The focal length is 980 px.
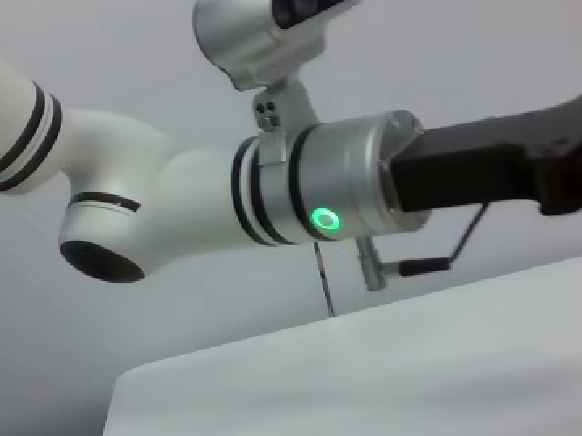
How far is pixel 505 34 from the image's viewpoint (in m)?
0.820

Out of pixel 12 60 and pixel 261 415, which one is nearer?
pixel 261 415

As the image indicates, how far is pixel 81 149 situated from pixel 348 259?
31.9 cm

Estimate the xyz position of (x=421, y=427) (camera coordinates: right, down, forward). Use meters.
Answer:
(0.077, 0.124, 0.576)

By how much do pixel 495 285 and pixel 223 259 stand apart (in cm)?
22.9

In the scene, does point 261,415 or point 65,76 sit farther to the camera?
point 65,76

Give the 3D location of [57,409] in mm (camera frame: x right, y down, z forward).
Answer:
(-202, 166, 836)

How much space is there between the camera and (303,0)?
1.604 feet

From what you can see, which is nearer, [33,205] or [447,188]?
[447,188]

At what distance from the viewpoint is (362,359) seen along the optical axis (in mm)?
713

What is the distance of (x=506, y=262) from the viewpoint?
2.785ft

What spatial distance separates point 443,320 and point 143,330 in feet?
0.844

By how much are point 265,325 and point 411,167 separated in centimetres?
37.7

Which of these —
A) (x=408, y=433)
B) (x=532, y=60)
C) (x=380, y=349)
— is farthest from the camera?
(x=532, y=60)

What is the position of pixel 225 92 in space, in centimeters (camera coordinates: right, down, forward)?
(-5.4, -10.2, 81.0)

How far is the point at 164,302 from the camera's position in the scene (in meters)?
0.830

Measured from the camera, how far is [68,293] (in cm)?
82.1

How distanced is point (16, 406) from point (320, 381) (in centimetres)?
30.1

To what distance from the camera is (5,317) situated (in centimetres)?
82.0

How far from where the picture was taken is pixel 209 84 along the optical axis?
0.808 m

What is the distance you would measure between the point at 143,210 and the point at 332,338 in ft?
0.829

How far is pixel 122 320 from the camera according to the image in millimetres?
829

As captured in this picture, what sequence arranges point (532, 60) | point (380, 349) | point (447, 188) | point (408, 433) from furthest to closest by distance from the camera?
point (532, 60), point (380, 349), point (408, 433), point (447, 188)
